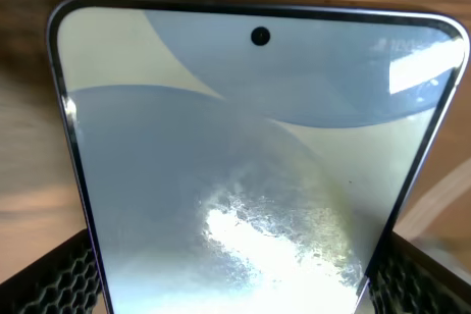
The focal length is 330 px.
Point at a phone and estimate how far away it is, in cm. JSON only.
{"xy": [252, 111], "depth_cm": 7.0}
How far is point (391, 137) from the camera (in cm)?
7.4
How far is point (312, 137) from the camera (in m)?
0.073
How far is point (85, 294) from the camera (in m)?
0.086
